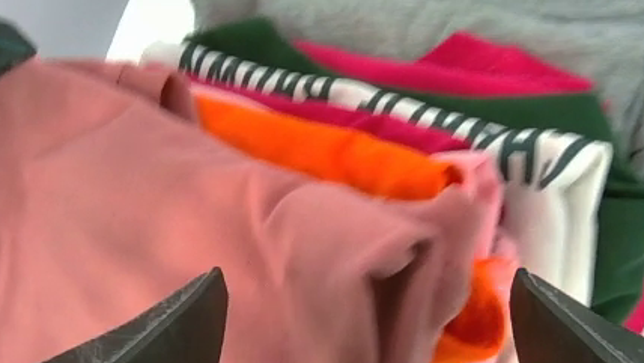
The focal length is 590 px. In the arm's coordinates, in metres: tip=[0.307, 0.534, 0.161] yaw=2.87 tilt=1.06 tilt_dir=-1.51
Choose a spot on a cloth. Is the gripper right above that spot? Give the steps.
Cloth: at (637, 23)
Spot straight below the gripper: (367, 288)
Error right in the picture ≈ 0.056 m
Error up in the picture ≈ 0.101 m
Picture right, in the arm's axes = (cos(yaw), sin(yaw)) = (cos(2.87), sin(2.87)) = (-0.963, 0.268)
Picture up, in the arm's axes = (-sin(yaw), cos(yaw)) = (-0.268, -0.963)
Move = error right × picture right + error up × picture up = 0.056 × (-0.963, 0.268) + 0.101 × (-0.268, -0.963) = (-0.081, -0.082) m
Target = tip + move = (0.307, 0.534) + (-0.081, -0.082) = (0.226, 0.452) m
Length of the move = √((-0.081)² + (-0.082)²) = 0.115 m
Lined up (within 0.02 m)? 0.115 ≥ 0.02, so no
